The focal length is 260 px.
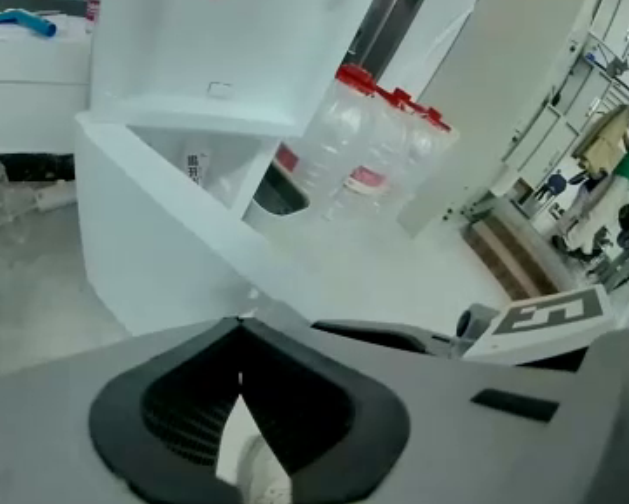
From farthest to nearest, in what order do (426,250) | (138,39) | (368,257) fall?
(426,250) → (368,257) → (138,39)

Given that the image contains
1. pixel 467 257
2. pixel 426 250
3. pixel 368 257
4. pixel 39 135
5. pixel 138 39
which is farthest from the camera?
pixel 467 257

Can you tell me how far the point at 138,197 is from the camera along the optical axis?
18.8cm

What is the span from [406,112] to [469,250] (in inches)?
45.17

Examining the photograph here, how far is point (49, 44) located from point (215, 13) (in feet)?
1.370

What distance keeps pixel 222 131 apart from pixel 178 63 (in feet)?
0.318

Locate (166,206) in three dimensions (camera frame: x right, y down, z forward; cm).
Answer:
(-11.7, -3.3, 18.5)

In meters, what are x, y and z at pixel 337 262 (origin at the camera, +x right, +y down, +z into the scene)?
(0.074, 0.034, 0.893)

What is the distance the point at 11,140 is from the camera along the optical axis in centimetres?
29.5

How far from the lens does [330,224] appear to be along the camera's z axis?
1.000 m

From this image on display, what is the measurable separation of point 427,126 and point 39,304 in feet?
4.166

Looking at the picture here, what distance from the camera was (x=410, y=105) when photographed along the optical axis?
848 millimetres

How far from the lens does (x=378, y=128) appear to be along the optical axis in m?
0.745

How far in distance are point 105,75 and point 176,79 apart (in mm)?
85

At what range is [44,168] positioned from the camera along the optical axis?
40.6 centimetres

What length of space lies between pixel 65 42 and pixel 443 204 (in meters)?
1.398

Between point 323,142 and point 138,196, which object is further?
point 323,142

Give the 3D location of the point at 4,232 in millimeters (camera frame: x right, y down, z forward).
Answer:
(-636, 6, 313)

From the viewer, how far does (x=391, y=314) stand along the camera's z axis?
89.4 cm

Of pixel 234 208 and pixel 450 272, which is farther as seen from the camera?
pixel 450 272

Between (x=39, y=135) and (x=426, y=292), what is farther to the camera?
(x=426, y=292)

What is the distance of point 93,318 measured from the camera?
0.390m

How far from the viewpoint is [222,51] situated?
220 mm
